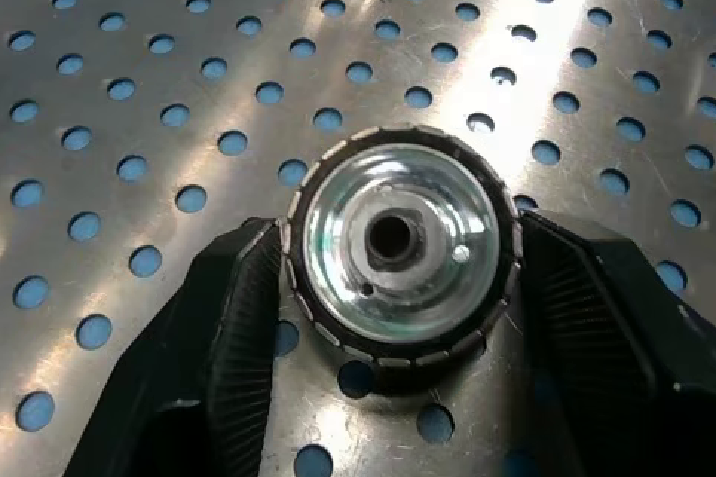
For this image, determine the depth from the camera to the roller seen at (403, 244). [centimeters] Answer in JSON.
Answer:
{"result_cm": 10.1}
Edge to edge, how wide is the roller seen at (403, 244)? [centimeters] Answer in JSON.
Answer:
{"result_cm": 4.1}
